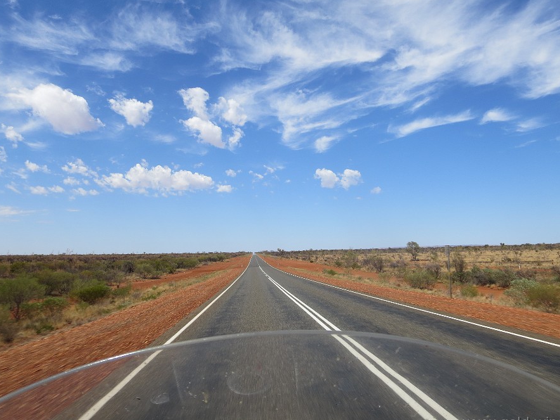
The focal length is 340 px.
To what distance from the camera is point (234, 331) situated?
8753mm

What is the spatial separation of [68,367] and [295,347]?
445 centimetres

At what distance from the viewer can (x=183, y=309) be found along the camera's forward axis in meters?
14.1

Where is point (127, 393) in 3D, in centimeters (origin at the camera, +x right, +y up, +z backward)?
(-192, -233, -435)

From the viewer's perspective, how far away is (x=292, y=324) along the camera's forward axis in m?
9.76

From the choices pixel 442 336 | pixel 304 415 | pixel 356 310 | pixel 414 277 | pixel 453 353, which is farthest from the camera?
pixel 414 277

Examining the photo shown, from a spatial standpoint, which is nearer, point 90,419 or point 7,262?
point 90,419

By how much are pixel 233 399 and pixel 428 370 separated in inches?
117

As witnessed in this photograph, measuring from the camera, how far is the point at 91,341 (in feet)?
30.3

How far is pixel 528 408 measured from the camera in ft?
11.7

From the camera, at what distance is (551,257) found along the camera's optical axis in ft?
167

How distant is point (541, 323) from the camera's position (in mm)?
10261

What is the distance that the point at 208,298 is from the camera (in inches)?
720

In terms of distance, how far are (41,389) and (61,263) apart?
161 feet

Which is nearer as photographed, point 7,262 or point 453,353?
point 453,353

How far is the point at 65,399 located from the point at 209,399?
6.54ft

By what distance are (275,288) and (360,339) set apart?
1563 cm

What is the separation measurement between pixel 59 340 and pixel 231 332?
5.23 meters

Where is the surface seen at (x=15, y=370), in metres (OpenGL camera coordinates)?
(-5.40, -3.29, -7.08)

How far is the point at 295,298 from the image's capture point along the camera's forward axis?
1644cm

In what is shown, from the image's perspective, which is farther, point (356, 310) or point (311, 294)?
point (311, 294)

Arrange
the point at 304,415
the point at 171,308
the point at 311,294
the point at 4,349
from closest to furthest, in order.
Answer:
the point at 304,415 < the point at 4,349 < the point at 171,308 < the point at 311,294

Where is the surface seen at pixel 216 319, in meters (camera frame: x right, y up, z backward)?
(-2.04, -3.56, -10.99)
